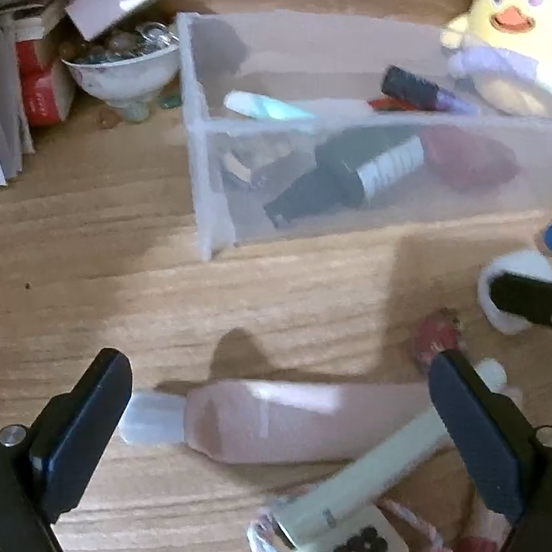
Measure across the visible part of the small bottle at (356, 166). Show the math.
True size ≈ 8.2 cm
Edges: (265, 212), (418, 136)
Apparent size = sqrt((418 - 265)^2 + (212 - 136)^2) = 171 px
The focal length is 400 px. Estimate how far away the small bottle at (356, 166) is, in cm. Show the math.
Distance = focal length * true size / apparent size = 400 * 8.2 / 171 = 19.2 cm
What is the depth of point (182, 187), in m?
0.237
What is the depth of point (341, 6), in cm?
34.9
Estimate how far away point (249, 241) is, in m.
0.208
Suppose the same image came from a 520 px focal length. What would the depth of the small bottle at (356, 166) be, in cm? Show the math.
Distance = focal length * true size / apparent size = 520 * 8.2 / 171 = 24.9 cm
